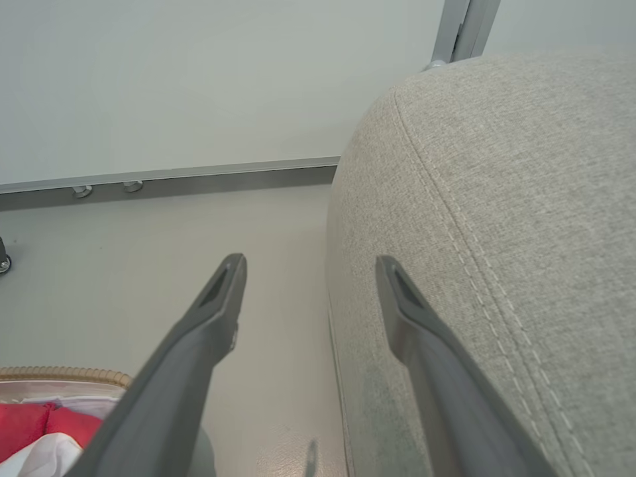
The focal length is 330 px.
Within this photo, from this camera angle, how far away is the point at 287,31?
17.13 inches

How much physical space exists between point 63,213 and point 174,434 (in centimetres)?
73.7

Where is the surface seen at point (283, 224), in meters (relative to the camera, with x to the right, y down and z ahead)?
(-0.064, -0.026, 0.590)

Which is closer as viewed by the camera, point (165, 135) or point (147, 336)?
point (147, 336)

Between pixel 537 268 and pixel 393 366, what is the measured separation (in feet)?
0.240

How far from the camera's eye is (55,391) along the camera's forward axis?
28.2 centimetres

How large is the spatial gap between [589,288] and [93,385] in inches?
14.03

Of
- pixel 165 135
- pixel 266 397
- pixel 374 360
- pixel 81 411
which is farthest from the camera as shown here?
pixel 165 135

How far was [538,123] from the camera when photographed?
16.6cm

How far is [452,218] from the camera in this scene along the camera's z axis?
155 millimetres

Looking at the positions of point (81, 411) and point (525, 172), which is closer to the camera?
point (525, 172)

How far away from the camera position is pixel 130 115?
0.489m

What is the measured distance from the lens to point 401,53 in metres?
0.479

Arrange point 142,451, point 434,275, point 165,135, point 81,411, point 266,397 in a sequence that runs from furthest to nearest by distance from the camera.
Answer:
point 165,135 → point 266,397 → point 81,411 → point 434,275 → point 142,451

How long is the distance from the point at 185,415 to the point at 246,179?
0.640 m

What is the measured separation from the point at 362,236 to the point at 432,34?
1.339ft

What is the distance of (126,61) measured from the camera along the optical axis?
43.1 centimetres

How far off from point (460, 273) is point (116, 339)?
1.578 ft

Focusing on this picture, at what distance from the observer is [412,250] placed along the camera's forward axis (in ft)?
0.539

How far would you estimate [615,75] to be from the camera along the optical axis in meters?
0.188

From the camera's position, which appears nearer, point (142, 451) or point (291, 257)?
point (142, 451)

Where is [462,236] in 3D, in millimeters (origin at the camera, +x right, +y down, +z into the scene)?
(64, -1, 147)

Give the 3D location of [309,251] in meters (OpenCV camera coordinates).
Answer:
(-0.015, 0.022, 0.548)
